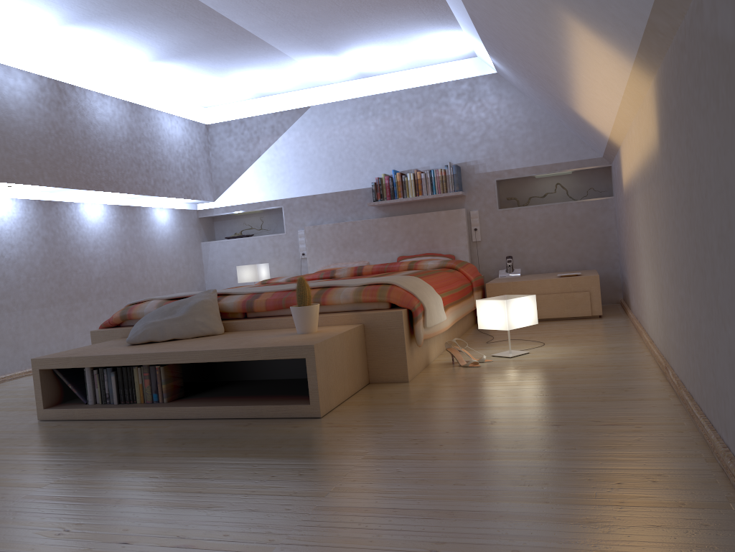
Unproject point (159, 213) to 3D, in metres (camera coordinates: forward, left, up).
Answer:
(6.32, 2.06, 0.62)

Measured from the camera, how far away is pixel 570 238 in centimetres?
576

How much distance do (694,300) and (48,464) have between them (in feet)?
7.59

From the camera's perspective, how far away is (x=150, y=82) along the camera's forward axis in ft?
18.8

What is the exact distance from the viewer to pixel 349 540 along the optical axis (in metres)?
1.48

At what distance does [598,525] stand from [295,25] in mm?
4195

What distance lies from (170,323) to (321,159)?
3.53m

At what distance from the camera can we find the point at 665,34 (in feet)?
6.68

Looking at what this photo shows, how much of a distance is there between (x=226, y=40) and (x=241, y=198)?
2.16 metres

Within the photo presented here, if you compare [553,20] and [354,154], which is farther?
[354,154]

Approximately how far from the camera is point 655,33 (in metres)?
2.08

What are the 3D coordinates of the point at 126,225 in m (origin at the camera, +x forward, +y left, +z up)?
(5.84, 2.21, 0.46)

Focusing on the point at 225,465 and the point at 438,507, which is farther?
the point at 225,465

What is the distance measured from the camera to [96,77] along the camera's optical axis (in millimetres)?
5296

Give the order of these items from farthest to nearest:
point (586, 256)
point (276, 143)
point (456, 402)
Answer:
1. point (276, 143)
2. point (586, 256)
3. point (456, 402)

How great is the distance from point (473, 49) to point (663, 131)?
3.63 m

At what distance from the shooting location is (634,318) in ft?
14.3

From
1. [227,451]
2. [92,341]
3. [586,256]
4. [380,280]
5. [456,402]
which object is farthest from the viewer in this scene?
[586,256]

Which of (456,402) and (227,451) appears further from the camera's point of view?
(456,402)

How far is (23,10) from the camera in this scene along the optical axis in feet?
13.1

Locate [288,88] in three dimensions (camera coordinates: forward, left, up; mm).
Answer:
(6397, 797, 1879)

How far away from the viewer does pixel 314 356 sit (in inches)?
103

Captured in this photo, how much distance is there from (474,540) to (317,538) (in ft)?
1.21
